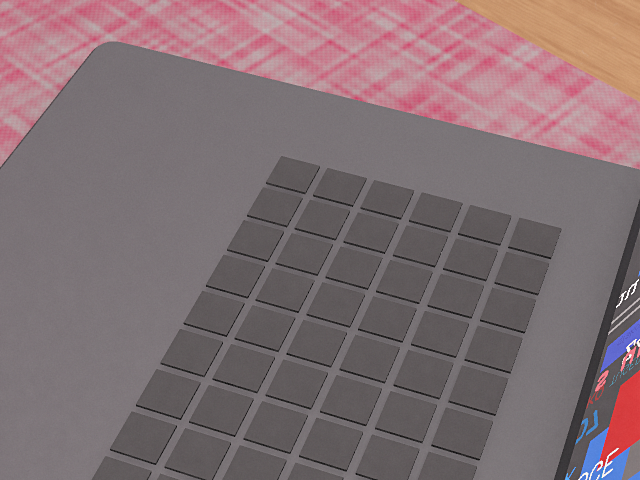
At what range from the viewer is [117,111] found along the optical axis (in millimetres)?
566

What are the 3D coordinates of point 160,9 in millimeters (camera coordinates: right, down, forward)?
(-72, -104, 635)

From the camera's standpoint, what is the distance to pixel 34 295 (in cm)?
49.5

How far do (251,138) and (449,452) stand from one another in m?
0.165

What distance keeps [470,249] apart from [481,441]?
0.086 meters

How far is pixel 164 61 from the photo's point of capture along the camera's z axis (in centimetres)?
58.9

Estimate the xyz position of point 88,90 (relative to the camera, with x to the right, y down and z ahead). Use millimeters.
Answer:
(-94, -61, 575)

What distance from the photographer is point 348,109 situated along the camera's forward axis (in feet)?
1.865

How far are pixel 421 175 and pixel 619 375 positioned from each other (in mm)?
133

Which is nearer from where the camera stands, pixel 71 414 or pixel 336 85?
pixel 71 414

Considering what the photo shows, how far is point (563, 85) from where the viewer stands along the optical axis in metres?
0.600

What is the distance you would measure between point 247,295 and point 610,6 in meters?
1.561

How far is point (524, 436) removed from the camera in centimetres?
45.5

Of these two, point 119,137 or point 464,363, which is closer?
point 464,363

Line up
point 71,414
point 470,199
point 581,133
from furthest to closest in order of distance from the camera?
point 581,133 > point 470,199 > point 71,414

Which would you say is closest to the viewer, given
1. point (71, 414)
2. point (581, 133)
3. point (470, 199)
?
point (71, 414)

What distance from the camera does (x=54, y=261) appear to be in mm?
507

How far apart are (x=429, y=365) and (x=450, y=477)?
0.045 m

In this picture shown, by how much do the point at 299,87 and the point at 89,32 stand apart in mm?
107

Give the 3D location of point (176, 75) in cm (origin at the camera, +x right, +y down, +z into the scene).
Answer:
(-5.9, -6.8, 58.2)

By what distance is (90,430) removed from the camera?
0.454 metres

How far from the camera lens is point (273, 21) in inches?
24.78

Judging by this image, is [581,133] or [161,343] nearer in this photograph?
[161,343]
